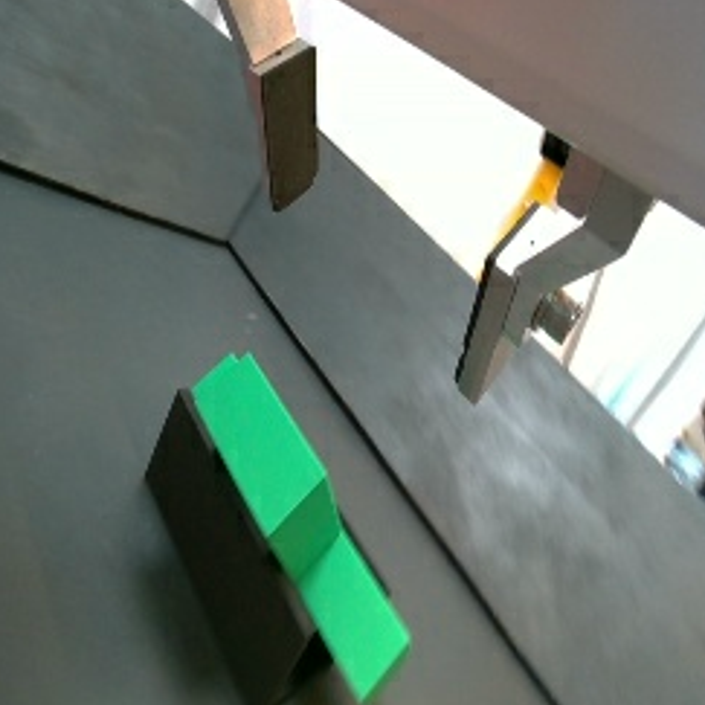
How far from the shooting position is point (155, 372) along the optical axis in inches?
12.79

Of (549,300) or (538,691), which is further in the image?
(538,691)

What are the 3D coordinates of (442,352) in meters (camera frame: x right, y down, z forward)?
(0.096, 0.000, 0.488)

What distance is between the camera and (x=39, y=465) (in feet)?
0.72

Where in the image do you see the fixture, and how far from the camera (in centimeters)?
(221, 555), 21.7 centimeters

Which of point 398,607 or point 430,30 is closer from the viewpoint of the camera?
point 430,30

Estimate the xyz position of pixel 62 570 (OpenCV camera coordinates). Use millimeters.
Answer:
(-127, 72, 195)

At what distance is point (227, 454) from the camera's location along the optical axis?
0.19 metres

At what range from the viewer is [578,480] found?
420 mm

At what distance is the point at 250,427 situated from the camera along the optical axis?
0.637 ft

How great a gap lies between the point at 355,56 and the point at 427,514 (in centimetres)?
56.7

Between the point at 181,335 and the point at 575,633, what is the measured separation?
37.1 cm

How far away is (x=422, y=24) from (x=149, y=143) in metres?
0.49

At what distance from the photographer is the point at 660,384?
481 millimetres

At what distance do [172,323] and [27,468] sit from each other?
0.18 m

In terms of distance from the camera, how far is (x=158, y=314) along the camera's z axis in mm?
378

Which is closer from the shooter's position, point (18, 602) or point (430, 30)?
point (430, 30)

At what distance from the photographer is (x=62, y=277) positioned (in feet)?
1.09
